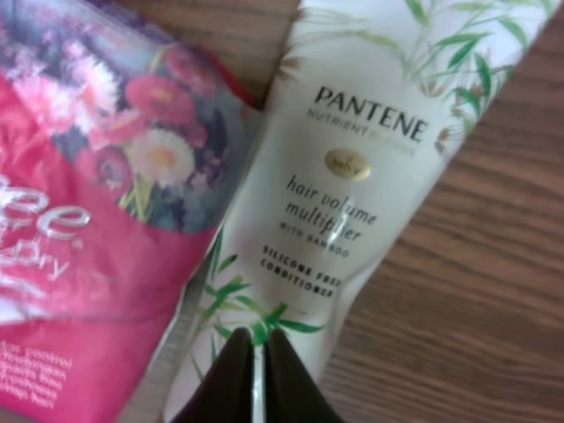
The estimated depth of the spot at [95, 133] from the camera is 0.083 m.
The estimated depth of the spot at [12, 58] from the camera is 0.080 m.
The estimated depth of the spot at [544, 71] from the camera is 0.132 m.
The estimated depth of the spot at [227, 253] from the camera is 0.121 m.
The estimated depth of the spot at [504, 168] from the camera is 0.140 m.
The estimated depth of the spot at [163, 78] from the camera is 0.083 m.
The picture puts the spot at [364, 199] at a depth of 0.112 m.
